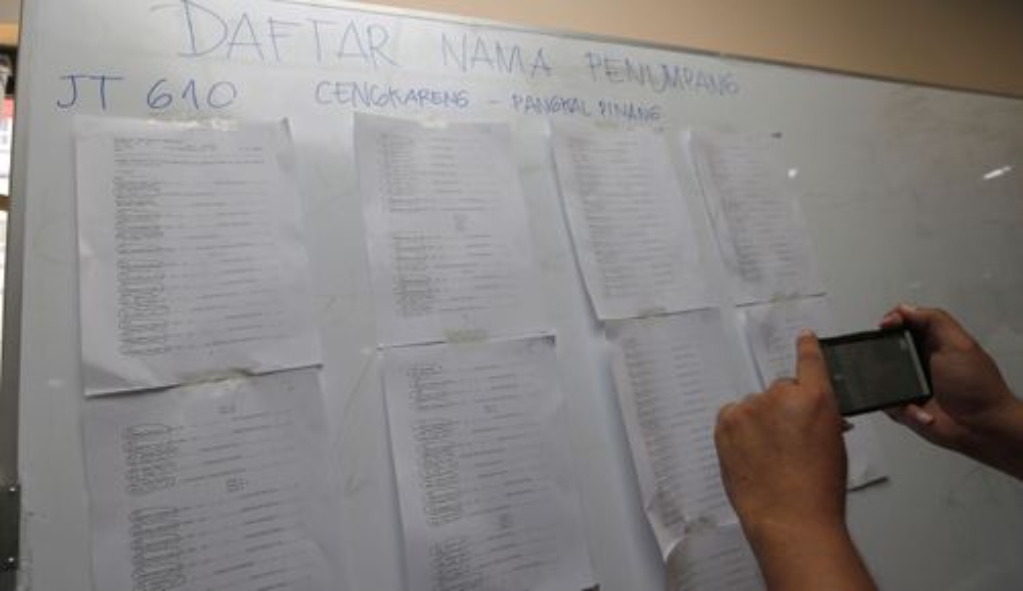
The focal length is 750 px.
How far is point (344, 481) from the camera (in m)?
0.635
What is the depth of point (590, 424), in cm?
73.7
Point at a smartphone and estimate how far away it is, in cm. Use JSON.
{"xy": [876, 371], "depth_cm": 69.5}
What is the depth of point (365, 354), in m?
0.666
